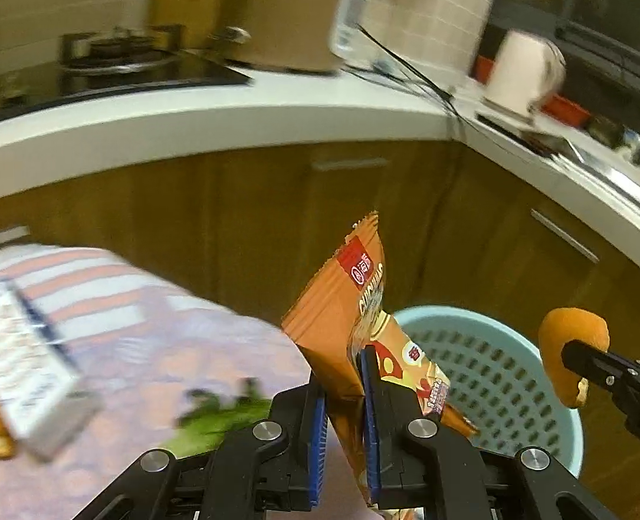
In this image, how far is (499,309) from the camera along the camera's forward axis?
640 mm

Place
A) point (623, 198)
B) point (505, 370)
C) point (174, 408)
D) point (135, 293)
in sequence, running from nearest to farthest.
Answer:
point (174, 408) → point (135, 293) → point (505, 370) → point (623, 198)

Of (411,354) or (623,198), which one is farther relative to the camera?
(623,198)

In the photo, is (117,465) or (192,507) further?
(117,465)

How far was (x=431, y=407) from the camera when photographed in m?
0.149

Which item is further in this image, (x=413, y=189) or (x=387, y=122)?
(x=413, y=189)

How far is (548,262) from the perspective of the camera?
1.765 feet

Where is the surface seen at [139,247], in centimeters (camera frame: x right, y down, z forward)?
(-21.6, -1.5, 39.5)

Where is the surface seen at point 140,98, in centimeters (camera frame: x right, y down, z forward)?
(-19.5, -17.2, 32.7)

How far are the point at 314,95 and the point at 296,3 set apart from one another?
19.0 centimetres

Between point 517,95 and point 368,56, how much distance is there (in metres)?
0.435

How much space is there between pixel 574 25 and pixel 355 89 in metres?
0.925

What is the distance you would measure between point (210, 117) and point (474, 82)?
1115 mm

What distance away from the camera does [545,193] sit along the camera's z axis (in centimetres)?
50.0

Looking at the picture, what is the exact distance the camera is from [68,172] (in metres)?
0.276

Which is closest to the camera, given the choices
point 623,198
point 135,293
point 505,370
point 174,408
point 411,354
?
point 411,354

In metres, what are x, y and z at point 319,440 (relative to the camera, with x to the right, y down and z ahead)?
(-0.001, 0.043, 0.078)

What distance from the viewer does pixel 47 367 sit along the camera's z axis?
0.535 feet

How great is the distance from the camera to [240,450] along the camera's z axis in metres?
0.071

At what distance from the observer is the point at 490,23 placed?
99.9 cm

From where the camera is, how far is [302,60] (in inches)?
21.16

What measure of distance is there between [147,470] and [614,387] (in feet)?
0.671

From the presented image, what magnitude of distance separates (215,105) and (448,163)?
468mm
